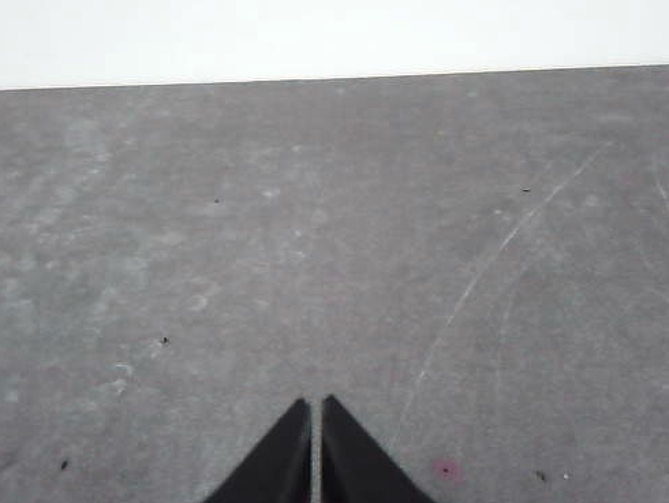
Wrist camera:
Not the pixel distance, the real one: how far is the point at (564, 379) from the point at (342, 302)?

My estimate is 12.1 cm.

Not the pixel distance, the real one: how far is the point at (142, 202) from the point at (560, 362)?

My estimate is 31.0 cm.

Not the pixel distance, the real one: how far is the point at (12, 287) from the point at (519, 26)?

My estimate is 55.6 cm.

